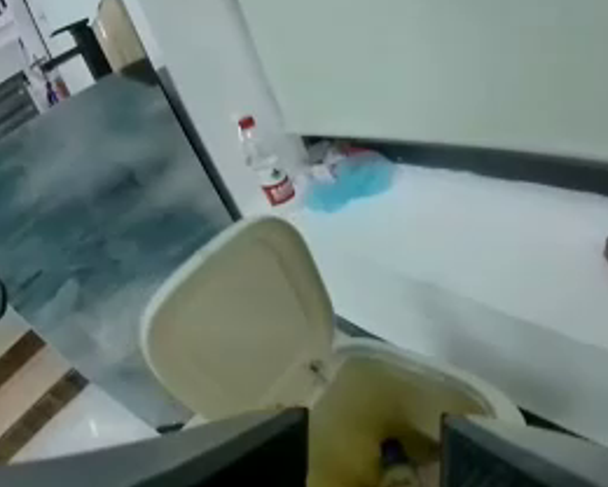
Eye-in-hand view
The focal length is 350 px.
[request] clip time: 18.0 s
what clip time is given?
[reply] 18.0 s
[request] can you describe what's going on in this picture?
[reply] the camera looks down past two dark gripper jaws into an open cream container with its lid flipped up and something dark-topped inside. behind it is a white ledge with a few items in the corner, and a grey-blue patterned surface is off to the left. the whole view is tilted.
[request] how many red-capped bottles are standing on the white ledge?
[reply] there's just one.
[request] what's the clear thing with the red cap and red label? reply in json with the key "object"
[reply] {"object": "plastic bottle"}
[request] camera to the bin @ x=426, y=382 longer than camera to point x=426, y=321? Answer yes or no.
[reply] No
